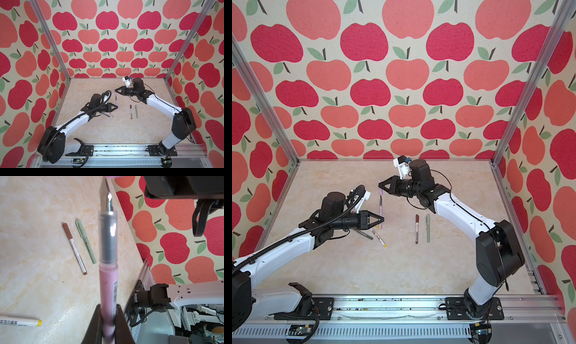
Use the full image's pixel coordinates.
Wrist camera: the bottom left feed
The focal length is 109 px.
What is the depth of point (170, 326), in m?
0.78
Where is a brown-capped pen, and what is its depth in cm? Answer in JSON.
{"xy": [74, 250], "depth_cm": 29.8}
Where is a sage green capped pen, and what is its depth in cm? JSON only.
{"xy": [86, 242], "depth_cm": 34.0}
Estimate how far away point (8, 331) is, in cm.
16.8
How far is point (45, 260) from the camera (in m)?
0.24
